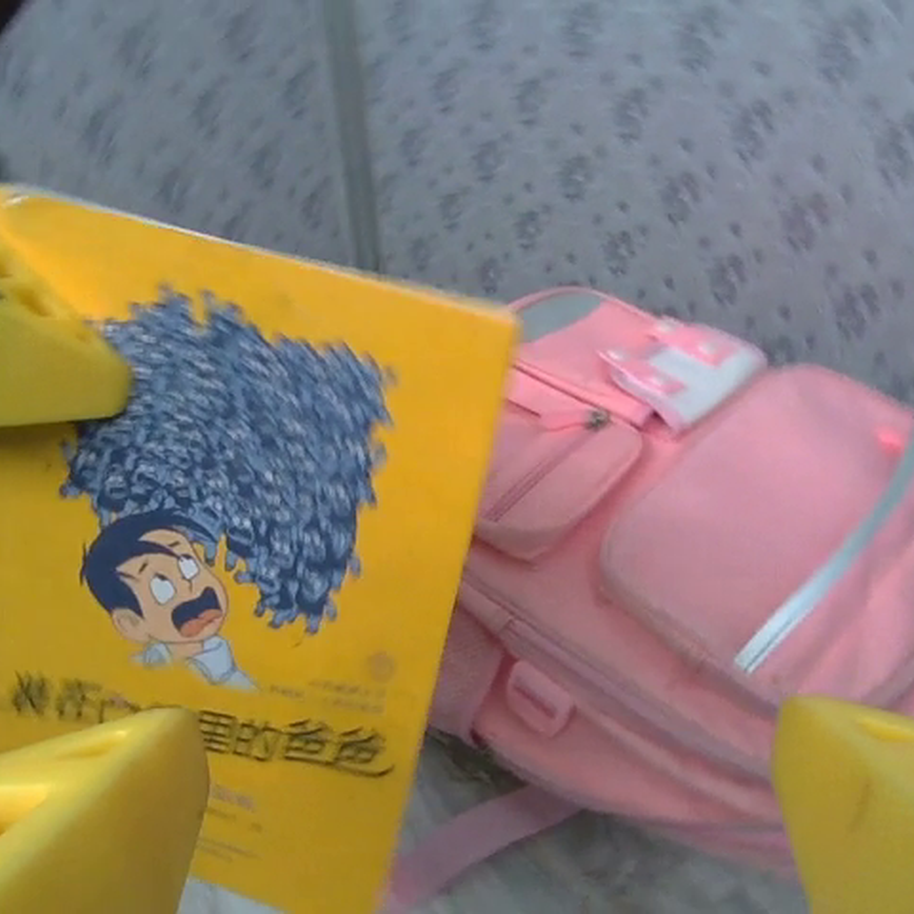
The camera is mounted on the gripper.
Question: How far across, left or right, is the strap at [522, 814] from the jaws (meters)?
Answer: right: 0.021 meters

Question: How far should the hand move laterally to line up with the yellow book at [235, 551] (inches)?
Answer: left: 2.7 inches

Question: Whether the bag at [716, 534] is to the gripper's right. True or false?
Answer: true

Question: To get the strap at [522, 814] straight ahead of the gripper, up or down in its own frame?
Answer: down

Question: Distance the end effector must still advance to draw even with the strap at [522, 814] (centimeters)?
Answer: 19.4 centimeters

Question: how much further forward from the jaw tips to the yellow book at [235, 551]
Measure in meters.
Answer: 0.106 meters

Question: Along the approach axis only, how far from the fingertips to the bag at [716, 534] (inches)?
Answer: 9.8 inches

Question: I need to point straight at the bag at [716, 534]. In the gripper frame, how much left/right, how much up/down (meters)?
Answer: right: 0.118 meters; down: 0.121 meters

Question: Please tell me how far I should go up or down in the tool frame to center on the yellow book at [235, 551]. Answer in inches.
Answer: down: 1.6 inches

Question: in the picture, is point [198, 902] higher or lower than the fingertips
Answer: lower

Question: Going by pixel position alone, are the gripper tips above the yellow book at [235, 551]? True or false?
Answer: false

